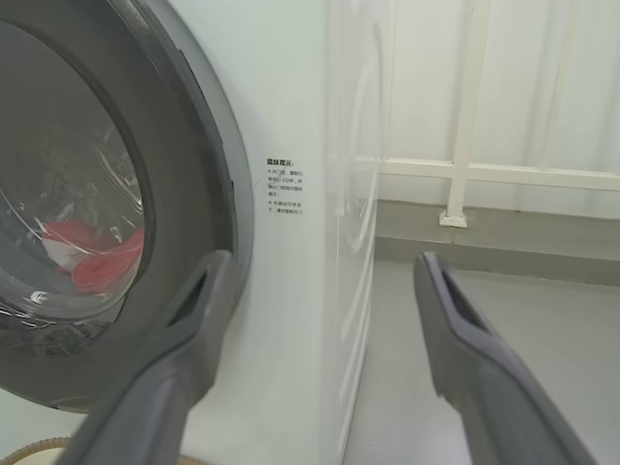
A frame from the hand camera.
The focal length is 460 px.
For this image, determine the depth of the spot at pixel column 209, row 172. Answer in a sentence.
Along the camera's viewing axis, the spot at pixel column 209, row 172 is 31 cm out.
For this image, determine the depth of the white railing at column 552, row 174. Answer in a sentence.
Along the camera's viewing axis, the white railing at column 552, row 174 is 109 cm out.
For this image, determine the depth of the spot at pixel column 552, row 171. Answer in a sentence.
Along the camera's viewing axis, the spot at pixel column 552, row 171 is 110 cm out.
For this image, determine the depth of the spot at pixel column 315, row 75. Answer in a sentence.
Along the camera's viewing axis, the spot at pixel column 315, row 75 is 31 cm out.
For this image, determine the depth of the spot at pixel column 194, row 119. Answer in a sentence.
Along the camera's viewing axis, the spot at pixel column 194, row 119 is 30 cm out.
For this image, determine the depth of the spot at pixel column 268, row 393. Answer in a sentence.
Along the camera's viewing axis, the spot at pixel column 268, row 393 is 46 cm out.
